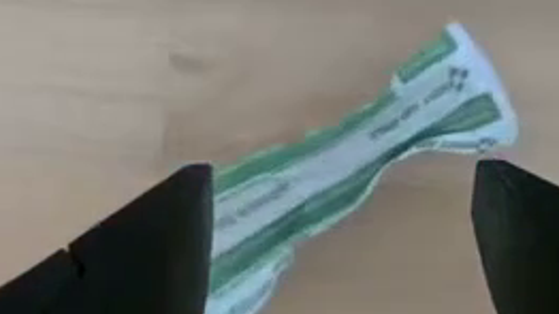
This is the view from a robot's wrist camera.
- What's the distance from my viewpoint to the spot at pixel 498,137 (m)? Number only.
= 0.151
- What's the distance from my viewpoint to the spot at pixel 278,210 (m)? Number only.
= 0.162
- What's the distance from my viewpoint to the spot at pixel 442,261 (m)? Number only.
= 0.159
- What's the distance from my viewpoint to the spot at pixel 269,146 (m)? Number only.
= 0.161
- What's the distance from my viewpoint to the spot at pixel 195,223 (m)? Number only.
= 0.091
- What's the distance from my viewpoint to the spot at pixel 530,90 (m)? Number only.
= 0.150
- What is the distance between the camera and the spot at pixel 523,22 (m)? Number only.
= 0.149
